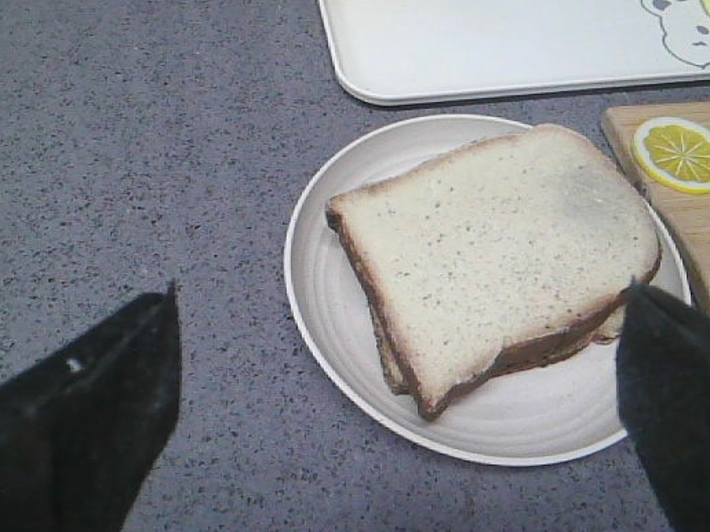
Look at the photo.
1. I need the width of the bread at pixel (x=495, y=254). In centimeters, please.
About 14 cm
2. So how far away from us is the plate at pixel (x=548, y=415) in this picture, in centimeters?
About 31 cm
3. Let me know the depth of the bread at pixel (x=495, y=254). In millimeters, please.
About 306 mm
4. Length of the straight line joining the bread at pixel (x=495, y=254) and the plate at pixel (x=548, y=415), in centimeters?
About 8 cm
